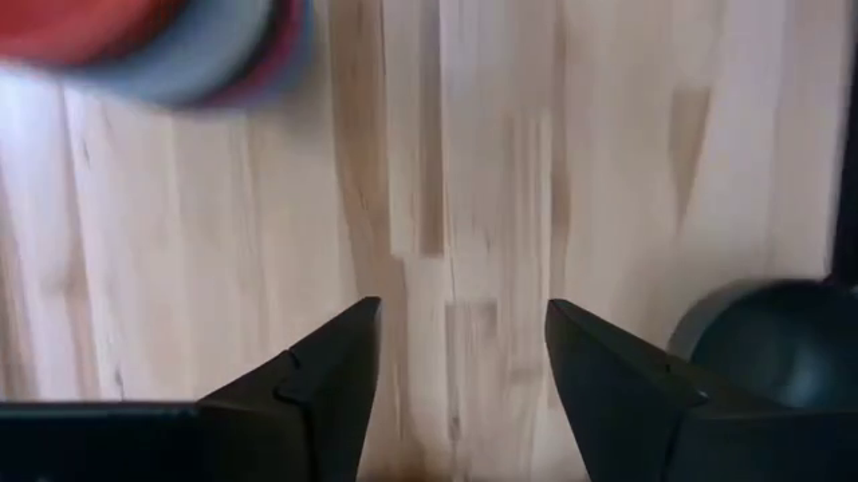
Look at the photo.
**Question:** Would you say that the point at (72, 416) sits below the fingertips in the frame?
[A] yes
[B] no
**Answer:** A

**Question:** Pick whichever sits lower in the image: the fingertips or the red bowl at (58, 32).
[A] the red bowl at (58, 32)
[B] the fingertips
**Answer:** B

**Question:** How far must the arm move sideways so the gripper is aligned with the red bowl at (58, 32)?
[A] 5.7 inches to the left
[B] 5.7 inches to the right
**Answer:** A

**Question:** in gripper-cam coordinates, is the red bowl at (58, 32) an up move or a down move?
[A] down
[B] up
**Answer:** B

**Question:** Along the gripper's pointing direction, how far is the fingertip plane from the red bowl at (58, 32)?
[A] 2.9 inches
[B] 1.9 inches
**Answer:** A

